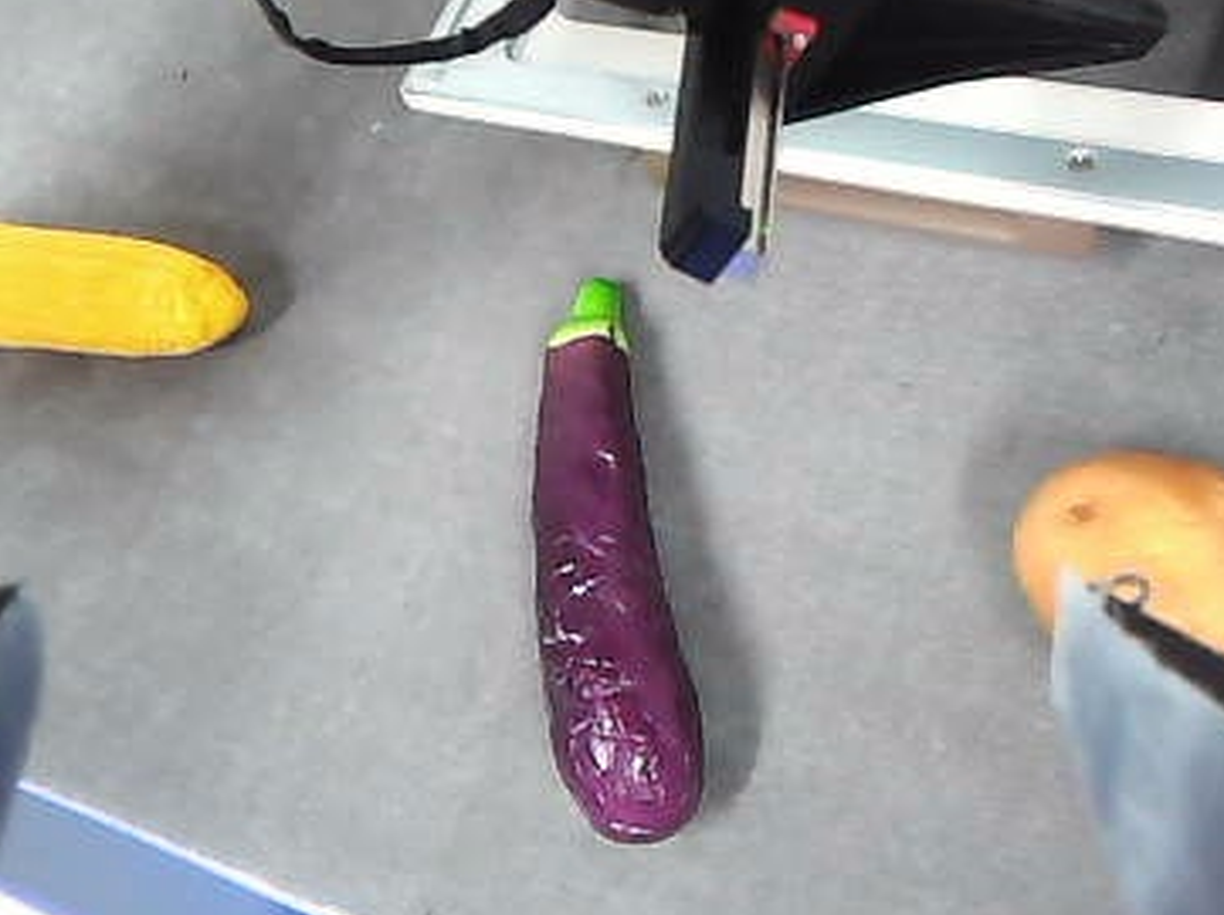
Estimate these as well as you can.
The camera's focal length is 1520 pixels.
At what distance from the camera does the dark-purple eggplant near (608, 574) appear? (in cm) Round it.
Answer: 41 cm
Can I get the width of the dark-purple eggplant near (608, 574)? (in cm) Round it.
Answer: 3 cm
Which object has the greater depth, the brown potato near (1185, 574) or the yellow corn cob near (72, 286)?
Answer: the yellow corn cob
